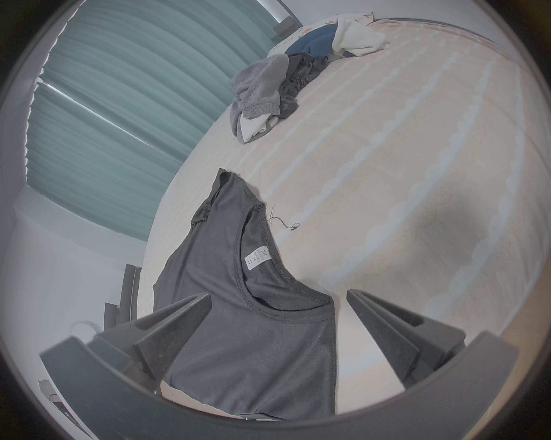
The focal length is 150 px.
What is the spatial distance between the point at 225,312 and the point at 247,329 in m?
0.048

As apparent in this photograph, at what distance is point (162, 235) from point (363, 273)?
83.0cm

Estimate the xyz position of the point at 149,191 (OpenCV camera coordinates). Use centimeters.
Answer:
(-157.8, -35.9, 151.3)

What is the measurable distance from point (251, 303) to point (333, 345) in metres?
0.106

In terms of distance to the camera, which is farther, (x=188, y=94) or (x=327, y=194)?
(x=188, y=94)

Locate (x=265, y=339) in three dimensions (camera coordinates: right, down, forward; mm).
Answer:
(-11, 135, 139)

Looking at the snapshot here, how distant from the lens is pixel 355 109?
176 millimetres

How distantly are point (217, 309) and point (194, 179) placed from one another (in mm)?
557

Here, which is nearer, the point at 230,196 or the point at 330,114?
the point at 330,114

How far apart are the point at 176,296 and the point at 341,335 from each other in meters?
0.375

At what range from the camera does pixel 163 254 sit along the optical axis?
0.506 meters

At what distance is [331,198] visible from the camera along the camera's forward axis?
0.519 feet

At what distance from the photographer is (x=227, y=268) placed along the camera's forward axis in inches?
8.44

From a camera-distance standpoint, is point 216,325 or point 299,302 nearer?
point 299,302

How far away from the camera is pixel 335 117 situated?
197 mm

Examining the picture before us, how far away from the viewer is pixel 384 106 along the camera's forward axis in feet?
0.476

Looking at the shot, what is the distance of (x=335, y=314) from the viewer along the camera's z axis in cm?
11.3

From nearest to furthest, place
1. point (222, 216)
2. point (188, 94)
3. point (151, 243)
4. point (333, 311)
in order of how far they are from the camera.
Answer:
1. point (333, 311)
2. point (222, 216)
3. point (151, 243)
4. point (188, 94)

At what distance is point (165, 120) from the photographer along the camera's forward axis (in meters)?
1.046

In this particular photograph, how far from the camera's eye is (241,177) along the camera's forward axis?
304 mm

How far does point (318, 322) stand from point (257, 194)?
20.0cm

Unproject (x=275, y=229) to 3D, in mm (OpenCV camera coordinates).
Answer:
(1, 12, 196)

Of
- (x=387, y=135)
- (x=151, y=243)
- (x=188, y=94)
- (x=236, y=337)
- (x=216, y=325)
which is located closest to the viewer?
(x=387, y=135)
